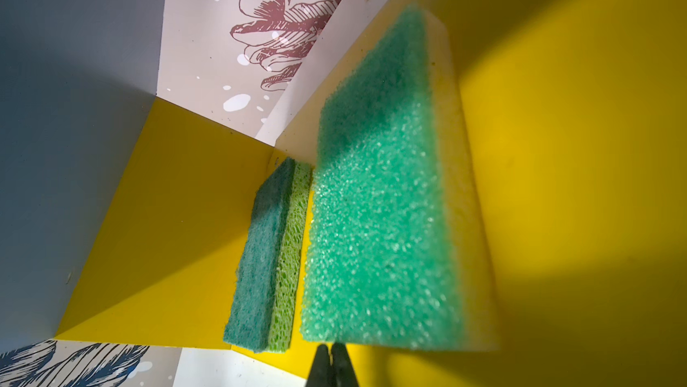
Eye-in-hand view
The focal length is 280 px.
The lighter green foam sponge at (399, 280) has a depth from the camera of 0.076 m.
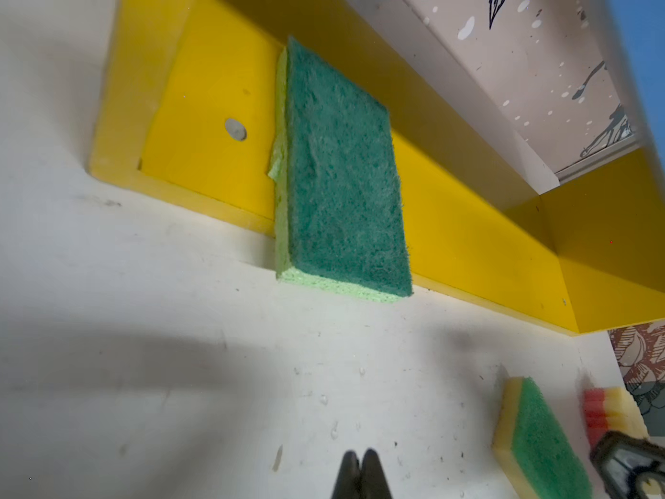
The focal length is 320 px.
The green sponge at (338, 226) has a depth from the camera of 0.141 m.
